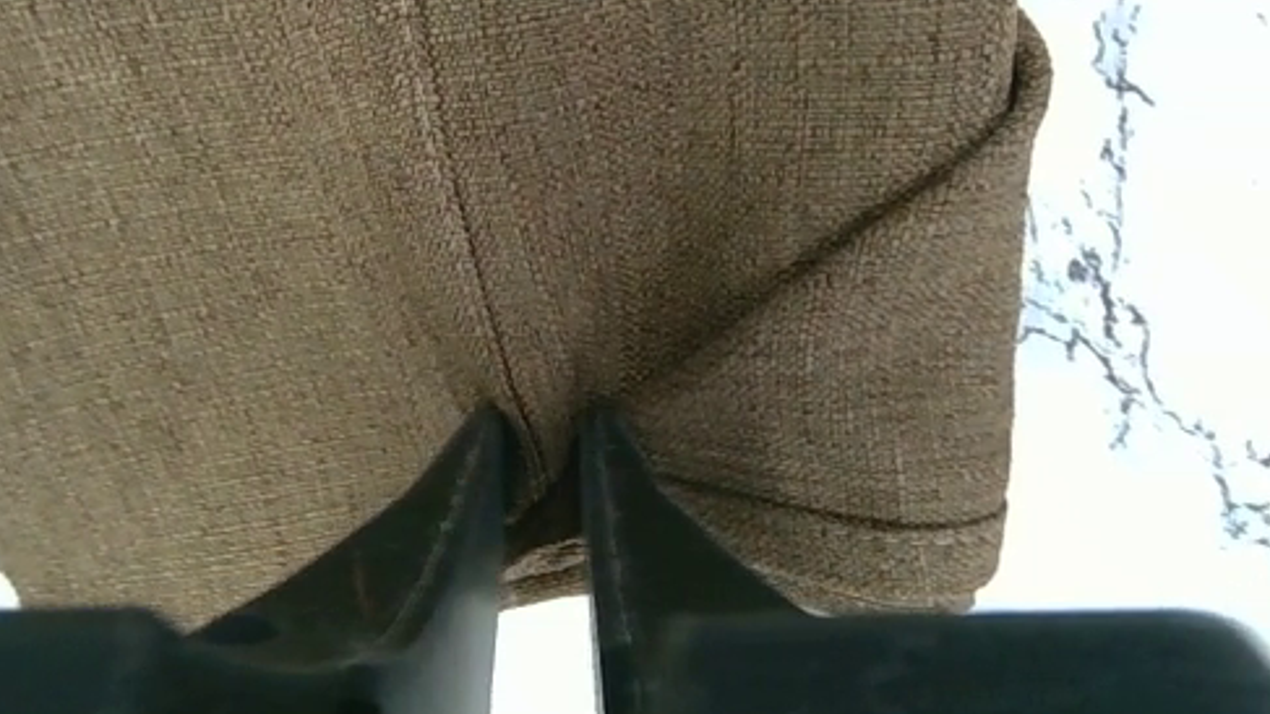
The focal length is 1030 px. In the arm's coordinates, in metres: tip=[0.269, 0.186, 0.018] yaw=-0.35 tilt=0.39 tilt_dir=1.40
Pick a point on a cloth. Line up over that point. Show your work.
Cloth: pixel (280, 66)
Where the gripper would land: (544, 435)
Error right in the picture ≈ -0.030 m
Error up in the picture ≈ 0.055 m
Picture right, in the arm's axes = (cos(yaw), sin(yaw)) = (cos(-0.35), sin(-0.35)) = (0.939, -0.343)
Picture up, in the arm's axes = (-sin(yaw), cos(yaw)) = (0.343, 0.939)
Move = error right × picture right + error up × picture up = -0.030 × (0.939, -0.343) + 0.055 × (0.343, 0.939) = (-0.009, 0.062) m
New position = tip + move = (0.269, 0.186) + (-0.009, 0.062) = (0.260, 0.248) m
Length of the move = √((-0.009)² + 0.062²) = 0.063 m
Lined up before moving (within 0.02 m)? 0.063 ≥ 0.02, so no
